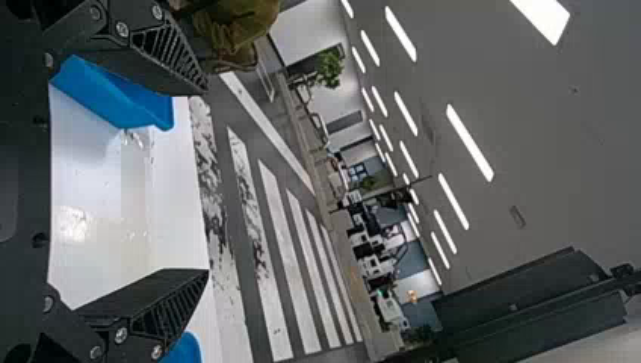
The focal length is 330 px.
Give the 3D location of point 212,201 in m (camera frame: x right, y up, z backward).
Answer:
(-0.840, -0.162, -2.433)

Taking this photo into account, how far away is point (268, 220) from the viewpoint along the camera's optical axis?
3.502 metres

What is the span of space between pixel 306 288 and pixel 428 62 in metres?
3.762

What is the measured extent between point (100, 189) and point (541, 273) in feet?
5.545

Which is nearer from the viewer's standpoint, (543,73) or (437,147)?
(543,73)

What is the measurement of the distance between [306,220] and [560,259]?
4.129 meters

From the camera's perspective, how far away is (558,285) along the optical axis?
1.401m

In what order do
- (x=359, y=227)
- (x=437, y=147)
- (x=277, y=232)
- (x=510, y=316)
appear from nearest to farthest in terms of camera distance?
(x=510, y=316), (x=277, y=232), (x=437, y=147), (x=359, y=227)

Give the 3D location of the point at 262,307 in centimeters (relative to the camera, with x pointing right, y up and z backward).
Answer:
(-49.3, -99.5, -254.9)

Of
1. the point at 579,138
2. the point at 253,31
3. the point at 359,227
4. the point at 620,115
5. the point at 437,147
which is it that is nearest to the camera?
the point at 253,31

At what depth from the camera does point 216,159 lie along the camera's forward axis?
2819 mm

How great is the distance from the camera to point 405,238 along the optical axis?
10279 millimetres

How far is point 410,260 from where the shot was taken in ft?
34.003

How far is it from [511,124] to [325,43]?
5.320 m

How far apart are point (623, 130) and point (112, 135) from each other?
9.050 feet

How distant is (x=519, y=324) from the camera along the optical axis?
4.425 feet

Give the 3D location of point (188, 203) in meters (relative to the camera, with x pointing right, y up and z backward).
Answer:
(-0.263, -0.045, -0.628)

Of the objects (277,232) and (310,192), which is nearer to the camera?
(277,232)

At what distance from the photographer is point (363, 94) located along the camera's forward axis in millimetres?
8048

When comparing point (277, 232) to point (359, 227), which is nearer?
point (277, 232)

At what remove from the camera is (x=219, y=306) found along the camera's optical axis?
1988 millimetres

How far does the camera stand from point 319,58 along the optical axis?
307.00 inches

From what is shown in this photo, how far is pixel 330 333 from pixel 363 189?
5245 millimetres
